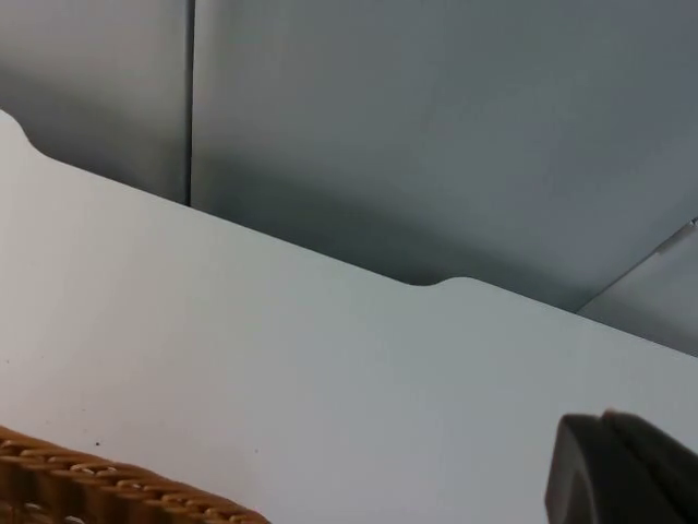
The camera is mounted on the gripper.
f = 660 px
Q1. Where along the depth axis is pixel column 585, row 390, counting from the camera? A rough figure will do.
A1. The distance from the camera to pixel column 585, row 390 is 58 cm.

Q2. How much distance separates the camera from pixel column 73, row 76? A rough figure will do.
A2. Along the camera's viewing axis, pixel column 73, row 76 is 55 cm out.

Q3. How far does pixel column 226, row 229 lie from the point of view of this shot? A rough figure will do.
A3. Pixel column 226, row 229 is at a depth of 57 cm.

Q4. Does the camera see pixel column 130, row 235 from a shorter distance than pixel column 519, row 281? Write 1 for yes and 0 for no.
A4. 1

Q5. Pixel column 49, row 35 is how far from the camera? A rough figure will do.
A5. From where the picture was taken, pixel column 49, row 35 is about 52 cm away.

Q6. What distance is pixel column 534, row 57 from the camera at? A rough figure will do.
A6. The camera depth at pixel column 534, row 57 is 43 cm.

